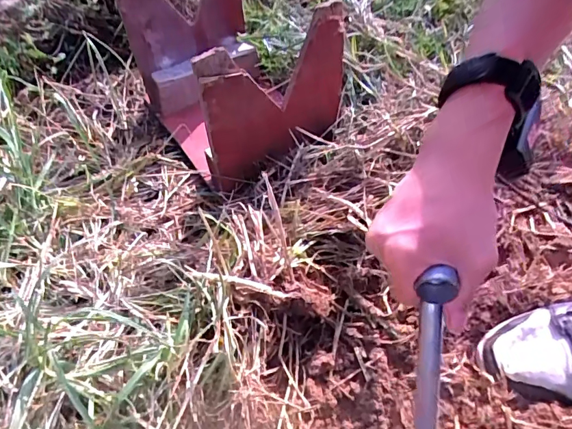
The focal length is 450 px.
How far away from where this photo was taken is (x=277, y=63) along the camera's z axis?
2.702ft

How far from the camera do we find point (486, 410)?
1.447ft

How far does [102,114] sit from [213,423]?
60.9 cm

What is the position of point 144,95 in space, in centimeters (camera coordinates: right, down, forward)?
(-26.9, -22.5, 83.7)

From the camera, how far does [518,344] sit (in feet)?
1.54

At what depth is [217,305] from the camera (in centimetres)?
41.6

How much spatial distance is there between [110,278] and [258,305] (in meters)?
0.18

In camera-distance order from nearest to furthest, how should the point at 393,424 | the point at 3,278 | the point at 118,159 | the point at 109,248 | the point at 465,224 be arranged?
1. the point at 465,224
2. the point at 393,424
3. the point at 3,278
4. the point at 109,248
5. the point at 118,159

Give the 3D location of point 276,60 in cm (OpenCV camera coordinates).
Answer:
(-1.8, -27.6, 81.7)

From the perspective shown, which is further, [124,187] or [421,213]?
[124,187]

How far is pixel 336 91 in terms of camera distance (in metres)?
0.65

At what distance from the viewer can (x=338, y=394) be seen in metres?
0.47

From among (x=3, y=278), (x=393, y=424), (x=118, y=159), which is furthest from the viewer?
(x=118, y=159)

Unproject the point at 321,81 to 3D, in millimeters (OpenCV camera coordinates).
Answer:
(46, -181, 622)

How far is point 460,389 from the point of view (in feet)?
1.53

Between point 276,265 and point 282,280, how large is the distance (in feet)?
0.07

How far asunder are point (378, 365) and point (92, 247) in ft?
1.23

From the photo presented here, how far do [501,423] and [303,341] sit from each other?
0.20 m

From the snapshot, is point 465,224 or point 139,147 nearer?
point 465,224

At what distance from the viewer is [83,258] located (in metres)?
0.55

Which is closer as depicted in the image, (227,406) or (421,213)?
(421,213)

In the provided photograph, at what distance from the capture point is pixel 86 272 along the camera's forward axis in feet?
1.76

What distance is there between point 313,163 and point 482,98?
0.29m
